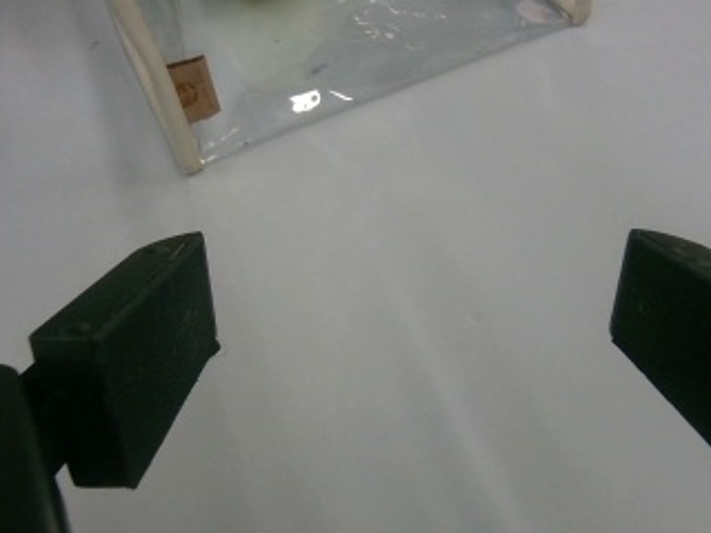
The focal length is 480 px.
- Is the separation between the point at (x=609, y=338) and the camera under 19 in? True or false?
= true
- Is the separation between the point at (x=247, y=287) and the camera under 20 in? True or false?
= true
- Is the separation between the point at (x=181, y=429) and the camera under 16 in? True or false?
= true
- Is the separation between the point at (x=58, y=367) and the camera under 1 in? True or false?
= false
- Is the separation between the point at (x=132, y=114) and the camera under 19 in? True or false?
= true
